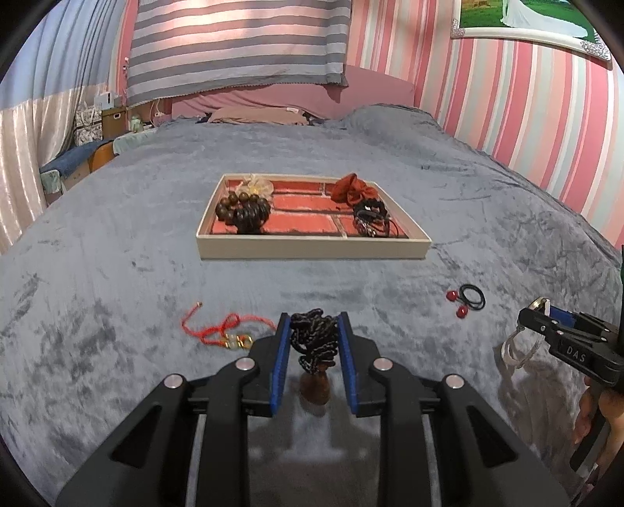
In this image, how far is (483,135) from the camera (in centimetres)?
109.5

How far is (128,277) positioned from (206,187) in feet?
0.954

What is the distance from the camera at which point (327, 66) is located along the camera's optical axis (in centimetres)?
137.7

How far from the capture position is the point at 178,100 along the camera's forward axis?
4.412ft

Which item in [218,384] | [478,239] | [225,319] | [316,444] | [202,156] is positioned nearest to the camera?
[218,384]

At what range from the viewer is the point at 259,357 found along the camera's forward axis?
0.266 feet

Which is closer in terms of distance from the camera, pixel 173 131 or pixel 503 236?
pixel 503 236

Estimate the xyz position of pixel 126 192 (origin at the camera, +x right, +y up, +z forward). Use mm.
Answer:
(-430, 146, 416)

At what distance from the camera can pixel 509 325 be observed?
0.252 meters

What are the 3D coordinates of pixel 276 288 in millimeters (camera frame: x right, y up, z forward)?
(-40, -36, 264)

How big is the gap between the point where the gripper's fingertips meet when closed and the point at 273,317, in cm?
10.9

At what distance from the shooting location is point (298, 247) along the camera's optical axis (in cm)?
29.7

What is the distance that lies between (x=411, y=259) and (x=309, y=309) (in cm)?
19.6

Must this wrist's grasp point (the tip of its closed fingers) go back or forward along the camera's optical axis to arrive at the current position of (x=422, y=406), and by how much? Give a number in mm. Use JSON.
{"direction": "back", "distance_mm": 72}

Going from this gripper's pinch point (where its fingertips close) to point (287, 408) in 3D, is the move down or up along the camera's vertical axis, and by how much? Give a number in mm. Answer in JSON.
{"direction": "down", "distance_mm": 83}

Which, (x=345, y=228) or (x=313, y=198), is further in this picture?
(x=313, y=198)

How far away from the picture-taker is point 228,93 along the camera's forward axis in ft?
4.627

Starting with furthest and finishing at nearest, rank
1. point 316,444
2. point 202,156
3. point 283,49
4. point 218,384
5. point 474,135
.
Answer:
1. point 283,49
2. point 474,135
3. point 202,156
4. point 316,444
5. point 218,384

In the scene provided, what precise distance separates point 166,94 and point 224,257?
1.851 meters

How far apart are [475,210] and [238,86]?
1739mm

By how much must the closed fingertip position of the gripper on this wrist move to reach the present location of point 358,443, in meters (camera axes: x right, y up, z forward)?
(0.035, -0.106, 0.007)

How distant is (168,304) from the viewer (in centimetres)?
21.8

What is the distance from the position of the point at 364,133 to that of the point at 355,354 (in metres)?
1.479

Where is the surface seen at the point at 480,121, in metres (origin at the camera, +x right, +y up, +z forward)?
(1.078, 0.863, 1.080)

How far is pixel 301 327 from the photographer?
0.118 m

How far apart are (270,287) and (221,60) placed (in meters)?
1.855

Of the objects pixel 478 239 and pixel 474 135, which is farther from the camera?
pixel 474 135
